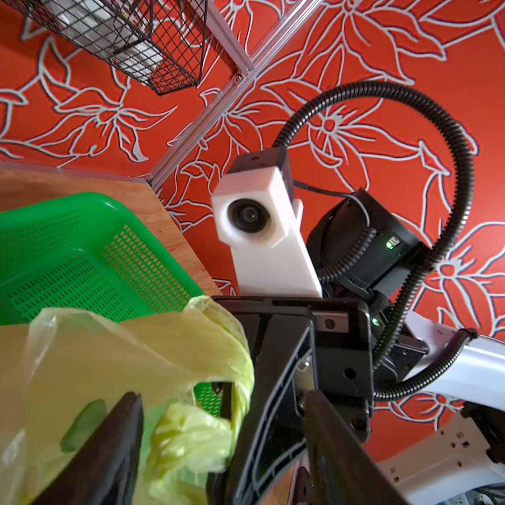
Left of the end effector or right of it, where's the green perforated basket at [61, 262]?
left
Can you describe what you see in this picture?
A robot arm with a white camera housing and black gripper is beside a translucent yellow plastic bag and a green perforated basket, in front of red walls with a white floral outline pattern, with a black wire basket at the top left.
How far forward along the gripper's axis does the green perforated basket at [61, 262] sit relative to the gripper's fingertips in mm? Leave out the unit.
310
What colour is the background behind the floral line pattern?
Red-orange
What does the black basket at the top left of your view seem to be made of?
Metal wire
